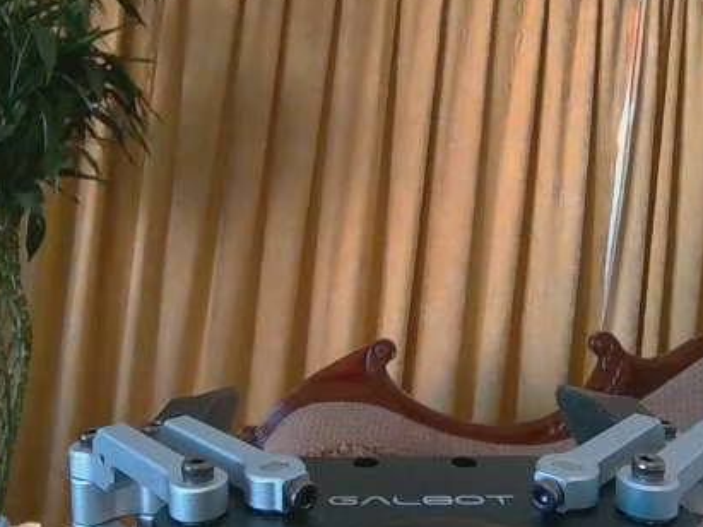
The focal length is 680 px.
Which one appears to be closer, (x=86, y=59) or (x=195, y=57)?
(x=86, y=59)

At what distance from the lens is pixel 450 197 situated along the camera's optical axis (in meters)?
2.23

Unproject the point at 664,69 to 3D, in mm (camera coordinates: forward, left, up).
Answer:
(2201, -1045, 649)

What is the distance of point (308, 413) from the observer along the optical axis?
169.9 cm

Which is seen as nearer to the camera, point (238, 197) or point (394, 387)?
point (394, 387)

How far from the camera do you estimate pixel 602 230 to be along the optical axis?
2.20m

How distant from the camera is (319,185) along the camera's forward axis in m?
2.27

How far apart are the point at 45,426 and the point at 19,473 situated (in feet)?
0.54

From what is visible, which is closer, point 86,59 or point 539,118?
point 86,59

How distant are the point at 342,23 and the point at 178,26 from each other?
0.56 meters

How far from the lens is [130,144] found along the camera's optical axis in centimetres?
228.9

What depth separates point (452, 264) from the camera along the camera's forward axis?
87.65 inches

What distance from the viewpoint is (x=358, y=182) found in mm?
2260

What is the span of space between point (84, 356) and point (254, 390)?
0.58 m

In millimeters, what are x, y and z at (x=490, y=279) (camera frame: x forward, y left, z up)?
(2227, -459, -53)

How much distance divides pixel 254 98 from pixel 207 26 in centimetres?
29.6

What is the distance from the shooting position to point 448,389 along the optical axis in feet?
7.30

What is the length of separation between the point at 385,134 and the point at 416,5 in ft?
1.47

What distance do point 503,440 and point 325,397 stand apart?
1.498ft

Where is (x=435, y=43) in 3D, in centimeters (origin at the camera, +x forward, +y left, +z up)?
(223.6, -28.2, 73.9)

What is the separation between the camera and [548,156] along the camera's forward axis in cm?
220.9
